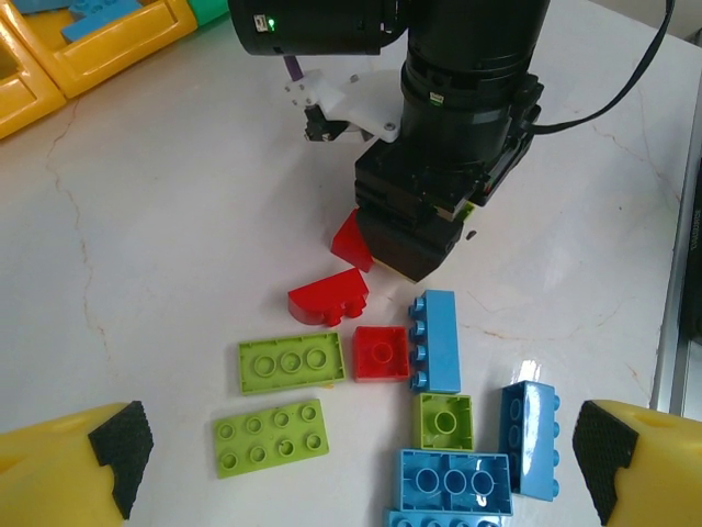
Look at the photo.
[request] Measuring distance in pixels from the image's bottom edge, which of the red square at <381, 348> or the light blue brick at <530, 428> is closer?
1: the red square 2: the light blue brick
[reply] 2
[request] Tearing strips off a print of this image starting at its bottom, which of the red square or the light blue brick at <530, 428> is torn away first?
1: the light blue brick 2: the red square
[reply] 1
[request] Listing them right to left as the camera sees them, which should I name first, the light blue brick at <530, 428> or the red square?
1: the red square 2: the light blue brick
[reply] 2
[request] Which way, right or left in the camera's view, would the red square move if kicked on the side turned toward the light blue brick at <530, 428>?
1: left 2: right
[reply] 1
